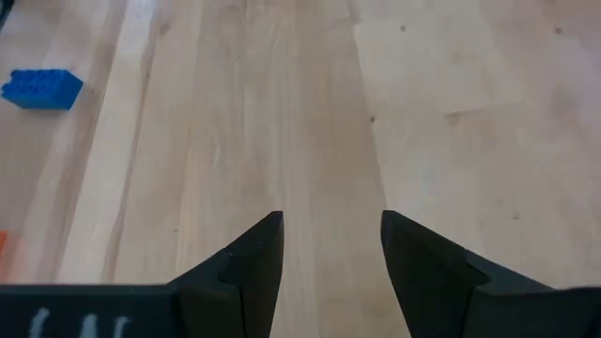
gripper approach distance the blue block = 184mm
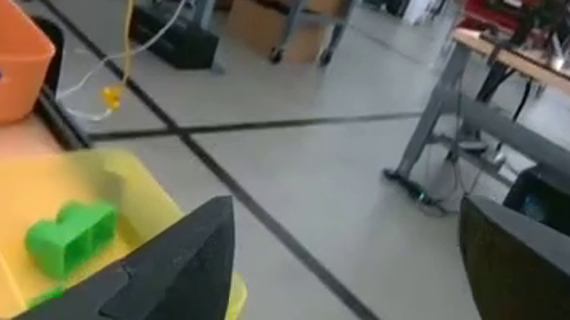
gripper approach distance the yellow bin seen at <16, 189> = 237mm
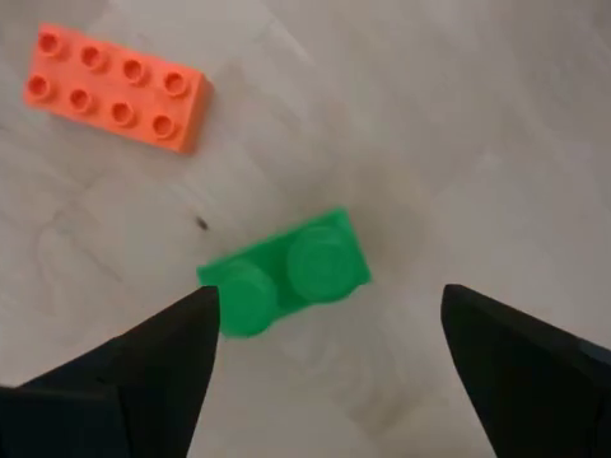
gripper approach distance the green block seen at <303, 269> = 33mm
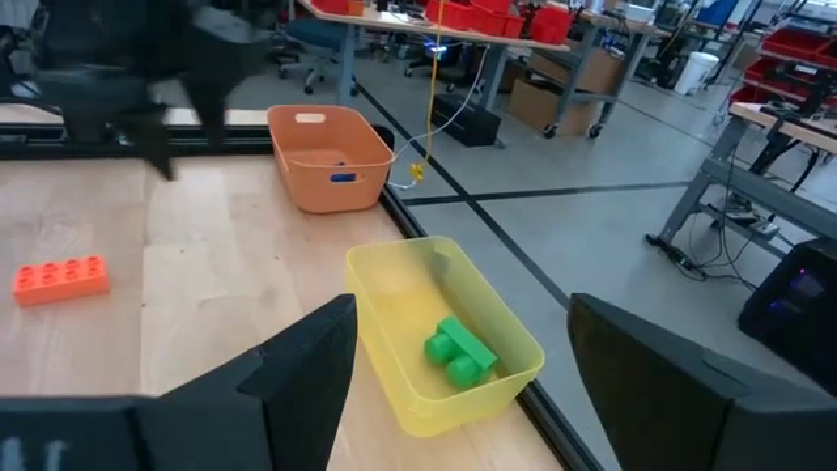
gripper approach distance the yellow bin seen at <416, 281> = 336mm
